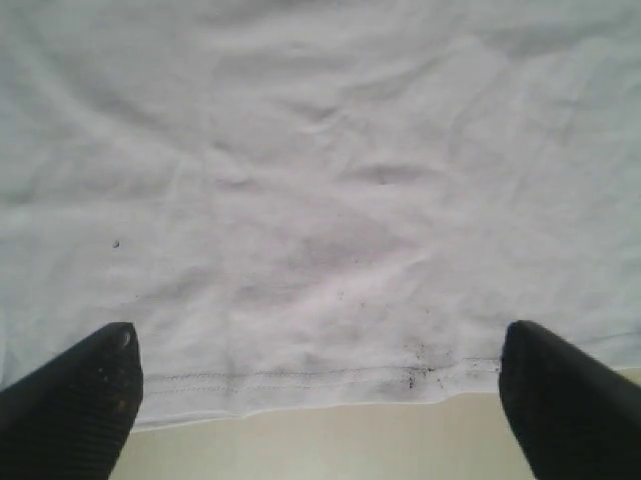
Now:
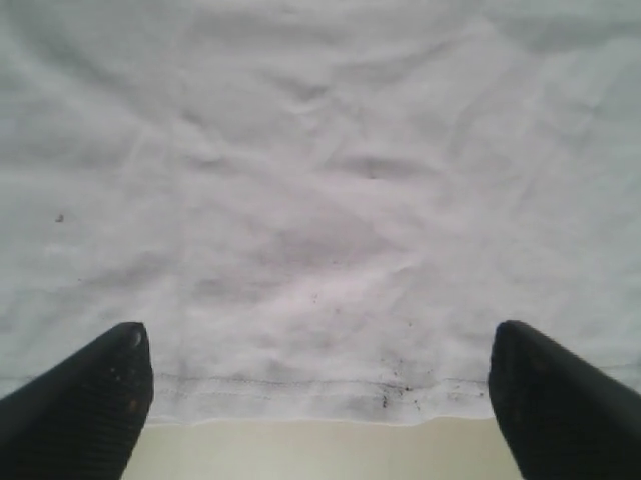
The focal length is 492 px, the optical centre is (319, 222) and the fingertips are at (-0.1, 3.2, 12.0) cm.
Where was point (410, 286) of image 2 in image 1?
[424, 277]
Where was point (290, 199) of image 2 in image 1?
[312, 209]
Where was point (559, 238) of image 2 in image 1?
[555, 224]
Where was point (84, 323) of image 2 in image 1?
[144, 333]
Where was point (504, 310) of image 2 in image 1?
[510, 292]
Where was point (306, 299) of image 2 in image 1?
[334, 296]
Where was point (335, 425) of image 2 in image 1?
[367, 407]
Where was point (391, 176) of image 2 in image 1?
[399, 180]
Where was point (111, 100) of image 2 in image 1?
[152, 137]
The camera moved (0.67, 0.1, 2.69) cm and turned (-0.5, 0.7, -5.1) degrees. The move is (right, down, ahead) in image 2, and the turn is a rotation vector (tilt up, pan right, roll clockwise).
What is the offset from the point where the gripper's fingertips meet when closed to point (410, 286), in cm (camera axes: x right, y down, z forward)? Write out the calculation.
Same point in image 1: (424, 277)
Lens distortion: small
With the camera's turn undone = (424, 277) rotated by (0.5, -0.7, 5.1) degrees = (413, 281)
Disparity in y = 281 − 286 = -5 px, too small to triangulate
Depth by eye ≈ 22.5 cm
Right of the camera = (x − centre x) × depth / focal length = (410 − 319) × 22.5 / 492 = 4.2 cm
Down from the camera = (y − centre y) × depth / focal length = (286 − 222) × 22.5 / 492 = 2.9 cm
From the fingertips = (right, down, depth) − fingertips = (4.2, 2.9, 22.5) − (-0.1, 3.2, 12.0) = (4.3, -0.3, 10.5) cm
Is that point where the fingertips would close? no
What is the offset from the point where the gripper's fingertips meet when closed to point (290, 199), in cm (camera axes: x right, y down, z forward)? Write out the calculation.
Same point in image 1: (312, 209)
Lens distortion: small
With the camera's turn undone = (312, 209) rotated by (0.5, -0.7, 5.1) degrees = (307, 204)
Disparity in x = 307 − 290 = 17 px
Pixels from centre = 307 − 319 = -12 px
Depth = (focal length × move right − pixels from centre × move ahead) / disparity = (492 × 0.67 − (-12) × 2.69) / 17 = (329.64 − (-32.28)) / 17 = 361.92 / 17 = 21.3 cm
Right of the camera = (x − centre x) × depth / focal length = (290 − 319) × 21.3 / 492 = -1.3 cm
Down from the camera = (y − centre y) × depth / focal length = (199 − 222) × 21.3 / 492 = -1.0 cm
From the fingertips = (right, down, depth) − fingertips = (-1.3, -1.0, 21.3) − (-0.1, 3.2, 12.0) = (-1.2, -4.2, 9.3) cm
Is that point where the fingertips would close? no
